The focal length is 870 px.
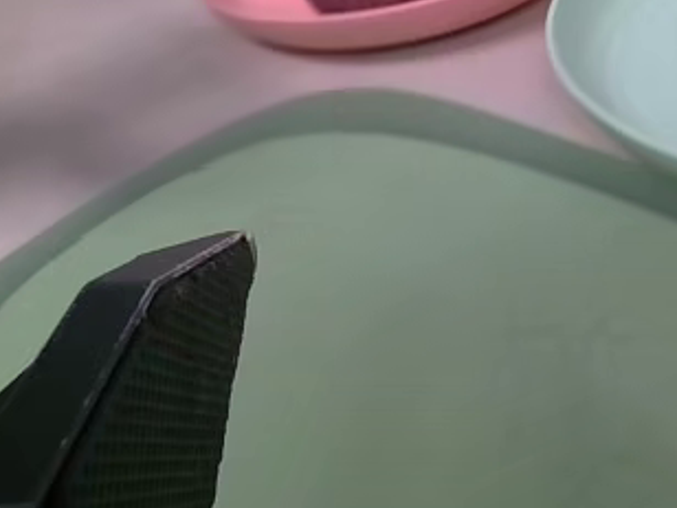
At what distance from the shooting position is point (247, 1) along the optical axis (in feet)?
1.336

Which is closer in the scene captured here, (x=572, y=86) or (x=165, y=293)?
(x=165, y=293)

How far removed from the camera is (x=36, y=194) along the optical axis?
0.339 meters

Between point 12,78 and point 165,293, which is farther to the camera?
point 12,78

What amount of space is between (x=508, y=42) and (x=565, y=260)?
0.401 feet

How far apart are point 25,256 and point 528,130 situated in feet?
0.562

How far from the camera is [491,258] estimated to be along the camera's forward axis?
9.22 inches

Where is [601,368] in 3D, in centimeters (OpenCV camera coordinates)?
(6.0, 2.6, 19.5)

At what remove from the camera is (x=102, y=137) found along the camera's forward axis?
35.6cm

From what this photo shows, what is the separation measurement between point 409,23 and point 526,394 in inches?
6.95

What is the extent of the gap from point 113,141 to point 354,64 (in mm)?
99

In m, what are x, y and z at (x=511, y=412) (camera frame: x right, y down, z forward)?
(0.039, 0.036, 0.194)

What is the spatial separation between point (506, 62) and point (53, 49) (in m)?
0.242

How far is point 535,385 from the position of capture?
198 mm

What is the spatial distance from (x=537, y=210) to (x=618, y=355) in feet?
0.193

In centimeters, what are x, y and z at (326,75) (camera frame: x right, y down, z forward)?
(-0.4, -7.0, 34.1)

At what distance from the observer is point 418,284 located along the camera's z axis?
236 mm

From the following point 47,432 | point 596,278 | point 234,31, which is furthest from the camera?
point 234,31

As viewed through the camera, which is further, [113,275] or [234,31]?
[234,31]

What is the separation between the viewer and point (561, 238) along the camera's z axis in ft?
0.756

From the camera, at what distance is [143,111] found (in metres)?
0.363

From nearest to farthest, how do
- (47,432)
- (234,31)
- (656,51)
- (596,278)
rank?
(47,432), (596,278), (656,51), (234,31)

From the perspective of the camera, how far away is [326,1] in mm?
350
